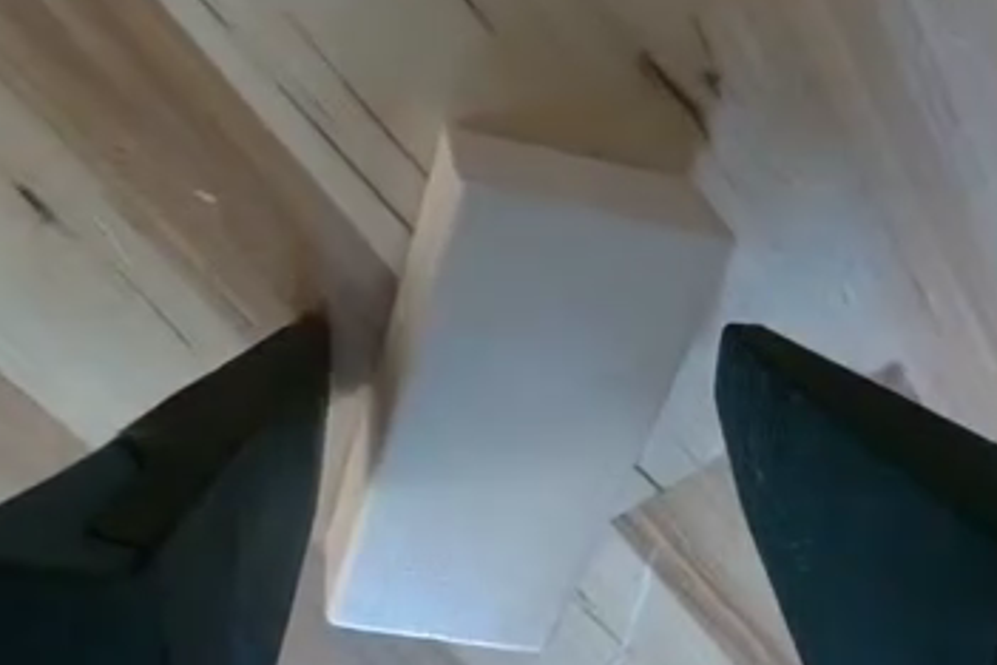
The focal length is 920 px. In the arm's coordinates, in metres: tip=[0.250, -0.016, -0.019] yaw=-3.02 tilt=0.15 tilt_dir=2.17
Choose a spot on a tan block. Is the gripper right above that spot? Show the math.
Tan block: pixel (532, 387)
Spot straight below the gripper: (540, 370)
Error right in the image ≈ -0.004 m
Error up in the image ≈ 0.010 m
Image right, in the arm's axes = (cos(yaw), sin(yaw)) = (cos(-3.02), sin(-3.02)) = (-0.993, -0.121)
Image up, in the arm's axes = (-sin(yaw), cos(yaw)) = (0.121, -0.993)
Move = error right · image right + error up · image up = -0.004 · (-0.993, -0.121) + 0.010 · (0.121, -0.993) = (0.005, -0.009) m
New position = tip + move = (0.250, -0.016) + (0.005, -0.009) = (0.255, -0.025) m
Length of the move = √(0.005² + (-0.009)²) = 0.010 m
Lined up (within 0.02 m)? 0.010 < 0.02, so yes
